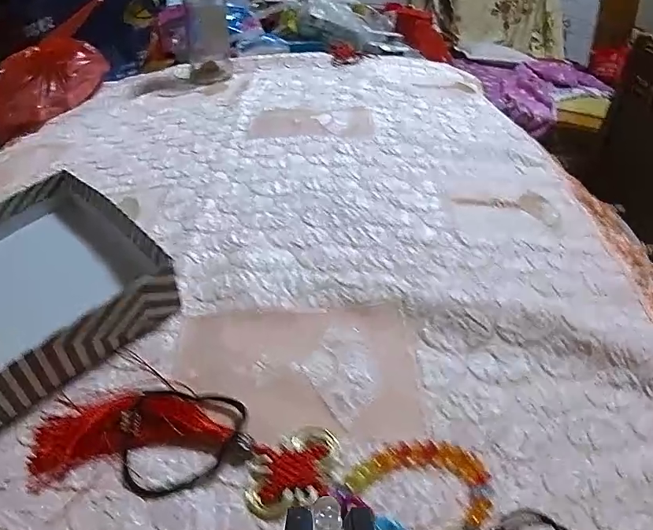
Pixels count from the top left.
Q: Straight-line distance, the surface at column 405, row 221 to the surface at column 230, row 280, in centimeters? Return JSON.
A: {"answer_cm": 14.9}
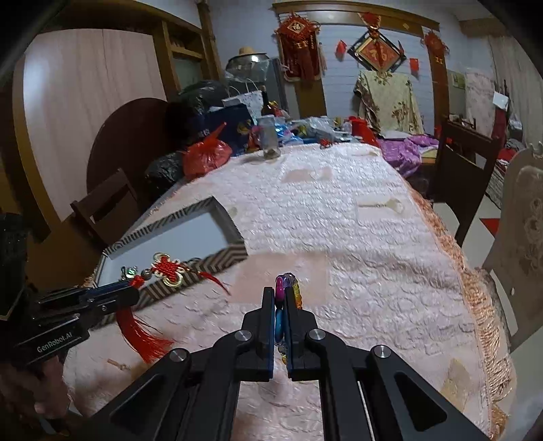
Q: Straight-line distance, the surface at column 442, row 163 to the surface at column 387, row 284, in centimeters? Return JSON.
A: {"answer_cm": 90.3}
